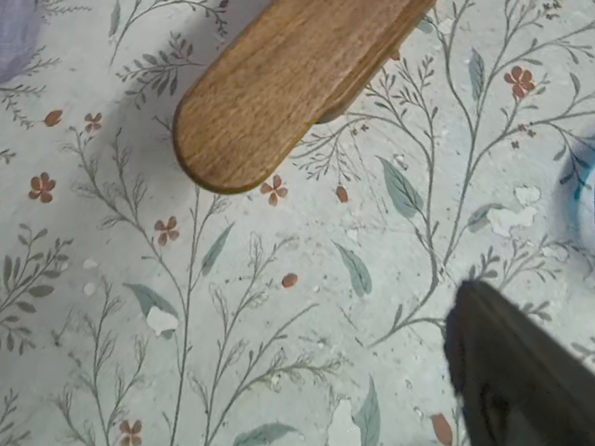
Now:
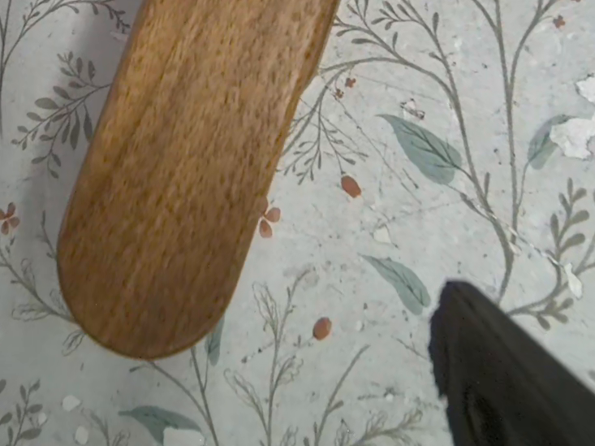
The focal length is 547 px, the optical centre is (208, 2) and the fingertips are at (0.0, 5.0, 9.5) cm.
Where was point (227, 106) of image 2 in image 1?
[305, 68]
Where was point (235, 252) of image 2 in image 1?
[280, 150]
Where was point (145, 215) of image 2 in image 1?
[238, 106]
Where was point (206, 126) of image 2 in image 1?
[290, 73]
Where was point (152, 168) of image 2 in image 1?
[251, 82]
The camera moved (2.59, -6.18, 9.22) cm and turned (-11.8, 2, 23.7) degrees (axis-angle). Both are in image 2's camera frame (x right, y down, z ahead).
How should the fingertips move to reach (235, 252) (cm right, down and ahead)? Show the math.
Same point in image 1: (280, 150)
Lens distortion: small
Corrected for the turn = (280, 150) rotated by (11.8, -2, -23.7) degrees = (288, 1)
Disparity in y = 1 − 252 = -251 px
Pixels from centre = 1 − 2 = -1 px
Depth = (focal length × move down − pixels from centre × move ahead) ÷ disparity = (547 × (-6.18) − (-1) × 9.22) ÷ (-251) = (-3380.46 − (-9.22)) ÷ (-251) = -3371.24 ÷ (-251) = 13.4 cm
Right of the camera ≈ 0.7 cm
Down from the camera ≈ 5.7 cm
Offset = (right, down, depth) − fingertips = (0.7, 5.7, 13.4) − (0.0, 5.0, 9.5) = (0.7, 0.7, 3.9) cm
Between the fingers? no
